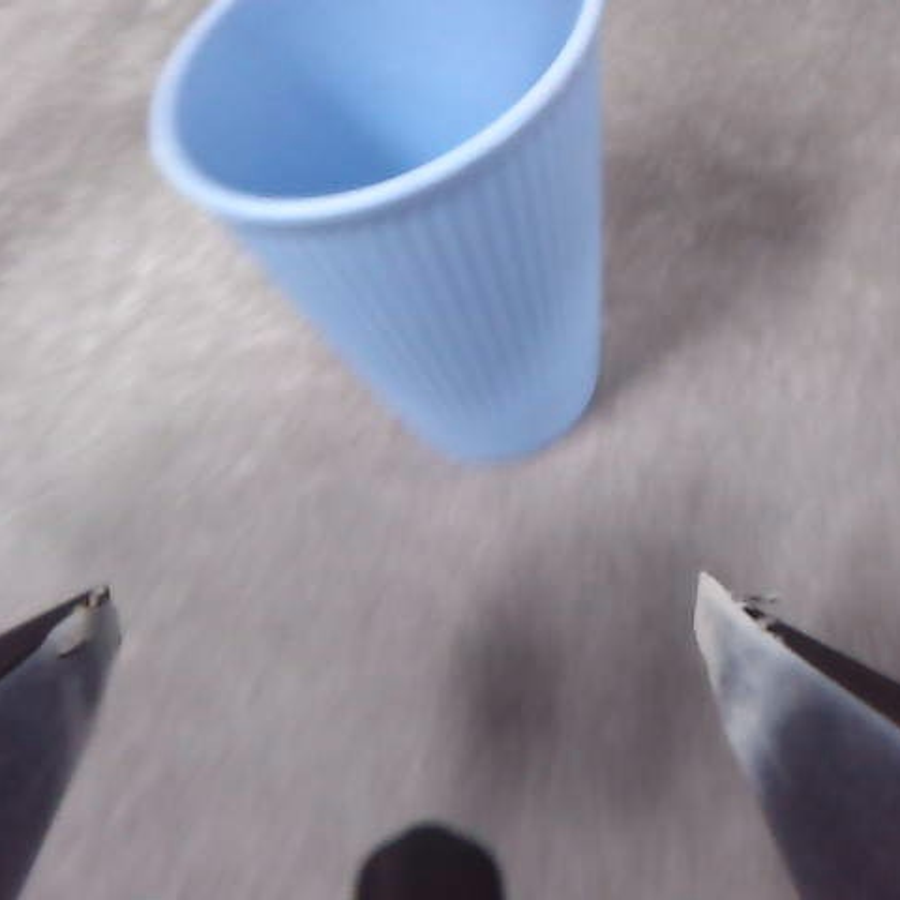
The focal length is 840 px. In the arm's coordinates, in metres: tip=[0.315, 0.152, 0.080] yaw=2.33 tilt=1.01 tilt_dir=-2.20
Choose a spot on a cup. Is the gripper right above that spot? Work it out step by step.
Cup: at (402, 209)
Spot straight below the gripper: (496, 739)
Offset right in the picture ≈ 0.007 m (measured in the arm's xy plane; from this camera angle, the point appears left of the landing spot)
Offset up in the picture ≈ 0.050 m
Picture right, in the arm's axes = (cos(yaw), sin(yaw)) = (cos(2.33), sin(2.33)) = (-0.688, 0.725)
Picture up, in the arm's axes = (-sin(yaw), cos(yaw)) = (-0.725, -0.688)
Move = offset right × picture right + offset up × picture up = 0.007 × (-0.688, 0.725) + 0.050 × (-0.725, -0.688) = (-0.041, -0.029) m
Goal = tip + move = (0.315, 0.152) + (-0.041, -0.029) = (0.274, 0.123) m
Length of the move = √((-0.041)² + (-0.029)²) = 0.050 m
Lined up (within 0.02 m)? 0.050 ≥ 0.02, so no
